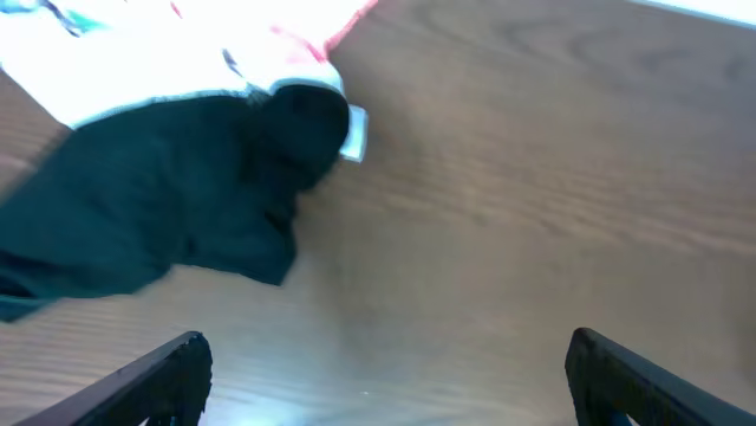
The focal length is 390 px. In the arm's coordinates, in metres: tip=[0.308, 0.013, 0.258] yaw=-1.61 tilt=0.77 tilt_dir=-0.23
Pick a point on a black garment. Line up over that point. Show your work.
Black garment: at (167, 187)
Going straight down, the gripper lands at: (323, 334)
Gap right in the image ≈ -0.131 m
Gap up in the image ≈ 0.110 m
Image right, in the arm's axes = (cos(yaw), sin(yaw)) = (cos(-1.61), sin(-1.61)) = (-0.039, -0.999)
Image up, in the arm's axes = (-sin(yaw), cos(yaw)) = (0.999, -0.039)
Move = gap right × image right + gap up × image up = -0.131 × (-0.039, -0.999) + 0.110 × (0.999, -0.039) = (0.115, 0.127) m
New position = tip + move = (0.308, 0.013) + (0.115, 0.127) = (0.423, 0.140) m
Distance to move = √(0.115² + 0.127²) = 0.171 m
Lined up before the move (within 0.02 m)? 0.171 ≥ 0.02, so no
